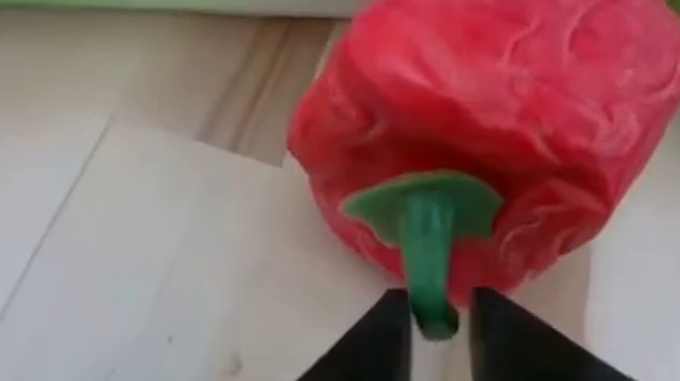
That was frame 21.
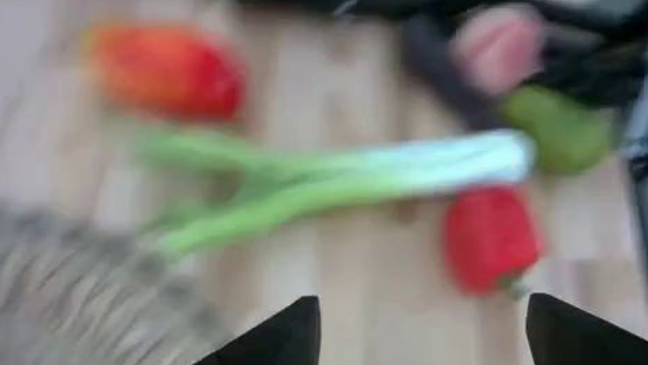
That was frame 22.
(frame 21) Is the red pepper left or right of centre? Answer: Right
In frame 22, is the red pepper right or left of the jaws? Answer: Right
